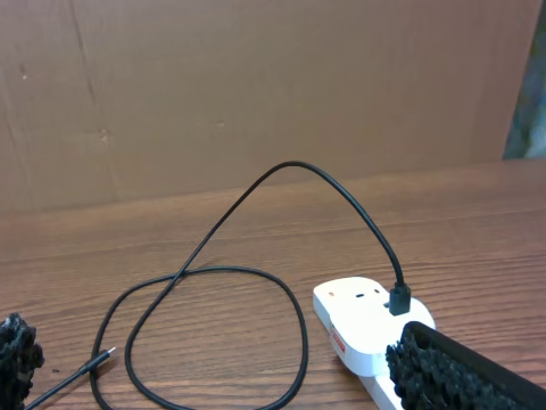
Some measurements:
[request] How distant is the strip at [355, 325] from the gripper fingertips?
[reply] around 20.0 centimeters
